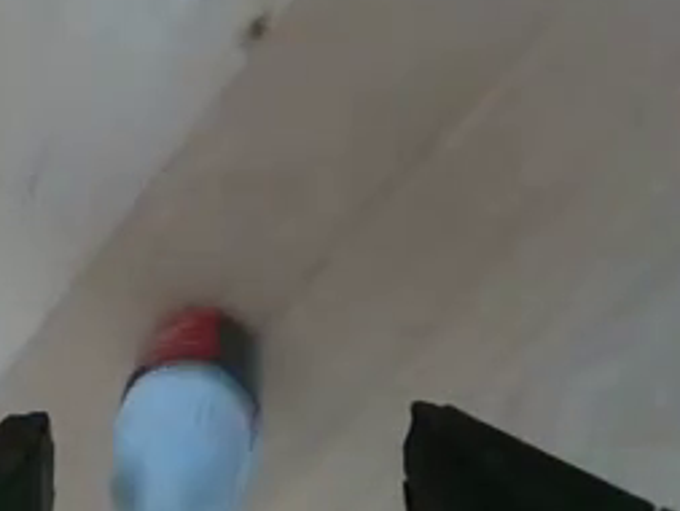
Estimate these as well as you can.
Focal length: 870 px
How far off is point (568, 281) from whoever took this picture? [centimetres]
13.5 cm

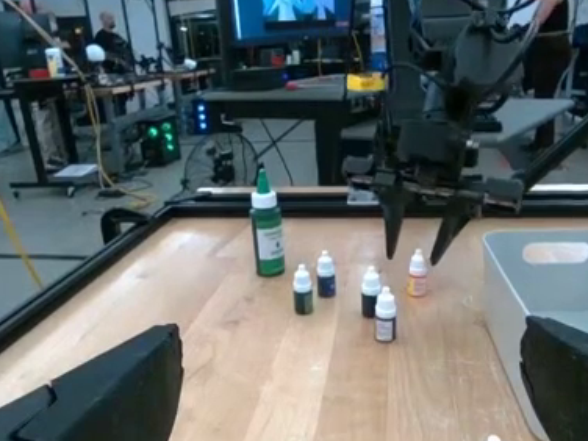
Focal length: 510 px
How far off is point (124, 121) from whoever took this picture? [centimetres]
444.5 cm

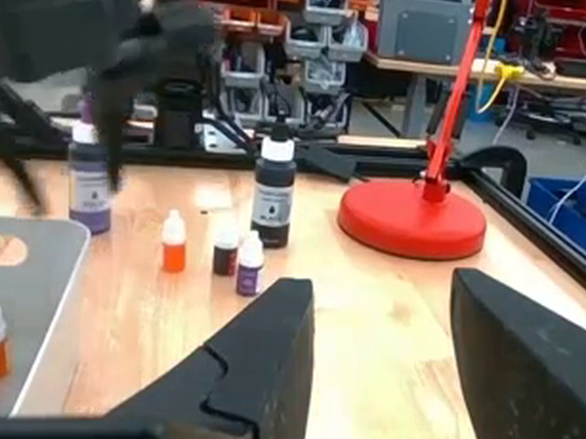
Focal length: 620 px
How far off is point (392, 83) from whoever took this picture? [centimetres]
279.6 cm

